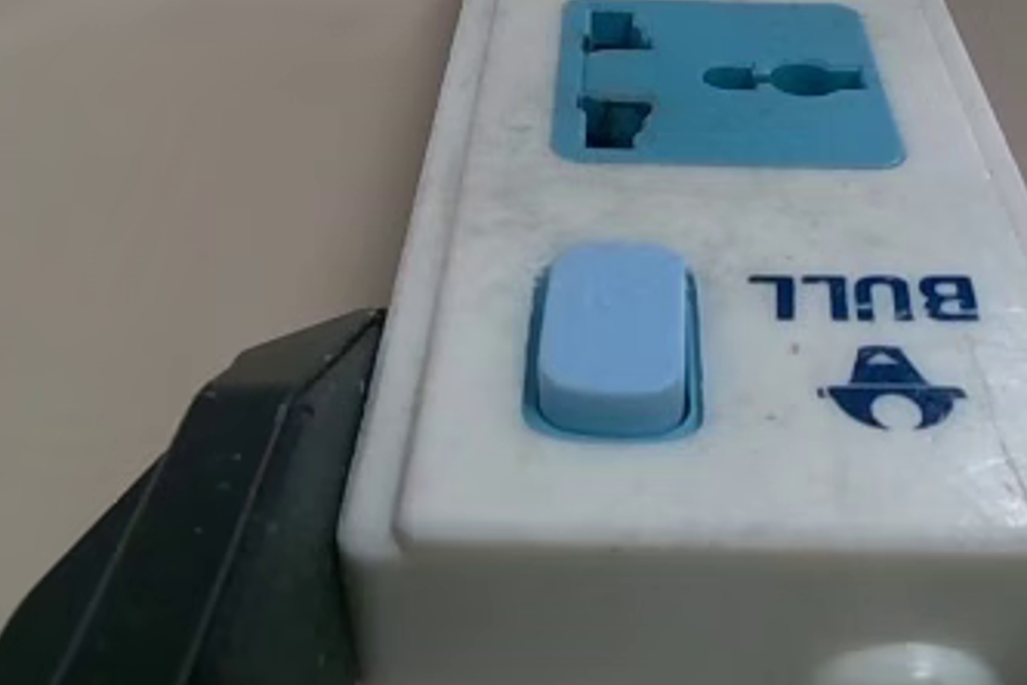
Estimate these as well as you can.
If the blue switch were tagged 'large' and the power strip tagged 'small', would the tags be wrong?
Yes
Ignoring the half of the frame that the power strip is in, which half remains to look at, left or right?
Left
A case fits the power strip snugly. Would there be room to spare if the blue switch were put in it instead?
Yes
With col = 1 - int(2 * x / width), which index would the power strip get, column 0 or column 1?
Column 0
